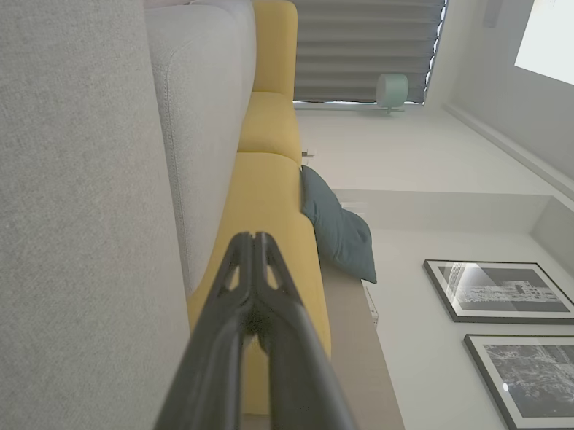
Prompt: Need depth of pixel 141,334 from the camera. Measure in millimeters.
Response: Roughly 319 mm from the viewpoint.

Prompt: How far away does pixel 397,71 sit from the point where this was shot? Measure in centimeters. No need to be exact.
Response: 373 cm from the camera.

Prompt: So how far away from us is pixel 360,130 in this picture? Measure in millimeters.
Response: The depth is 3121 mm.

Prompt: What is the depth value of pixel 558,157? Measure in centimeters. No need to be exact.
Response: It's about 248 cm away.

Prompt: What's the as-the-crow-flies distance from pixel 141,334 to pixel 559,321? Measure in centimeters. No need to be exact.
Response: Estimated: 199 cm.

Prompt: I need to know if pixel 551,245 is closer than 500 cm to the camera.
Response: yes

